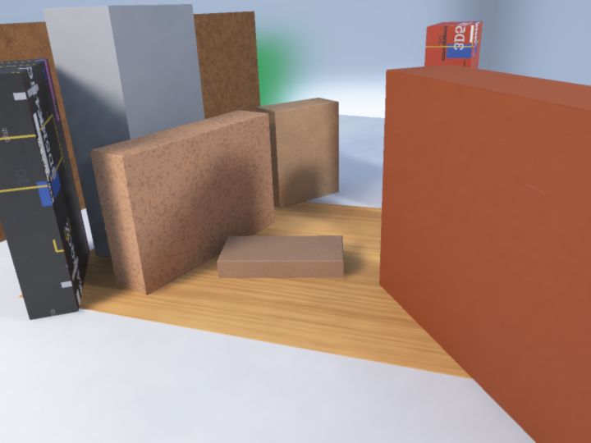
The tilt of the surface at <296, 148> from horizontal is 90 deg.
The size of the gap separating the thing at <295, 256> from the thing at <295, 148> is 12.1 cm.
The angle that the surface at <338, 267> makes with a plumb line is 0 deg.
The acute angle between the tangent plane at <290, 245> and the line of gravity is 90 deg.
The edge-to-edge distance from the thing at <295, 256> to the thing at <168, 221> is 0.4 cm.
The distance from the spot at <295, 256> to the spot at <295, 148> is 19.4 cm.
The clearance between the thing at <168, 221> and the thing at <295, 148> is 4.0 cm.
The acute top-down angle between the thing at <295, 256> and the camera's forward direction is 85 deg.
